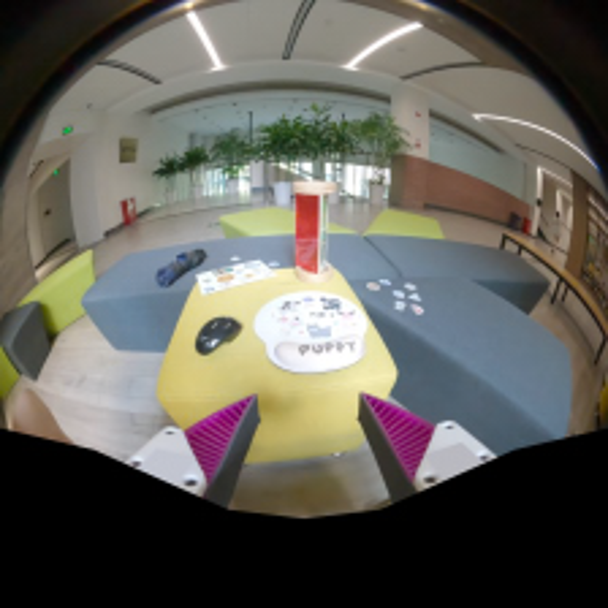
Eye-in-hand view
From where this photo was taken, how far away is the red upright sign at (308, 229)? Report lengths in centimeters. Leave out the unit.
55.8
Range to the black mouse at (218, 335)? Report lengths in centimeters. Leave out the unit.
41.1
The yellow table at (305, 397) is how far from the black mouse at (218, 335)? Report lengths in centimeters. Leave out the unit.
19.0
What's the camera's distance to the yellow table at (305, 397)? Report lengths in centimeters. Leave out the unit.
35.9
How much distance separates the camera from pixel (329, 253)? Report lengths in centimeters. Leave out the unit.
93.3
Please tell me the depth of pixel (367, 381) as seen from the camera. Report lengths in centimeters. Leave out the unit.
36.6
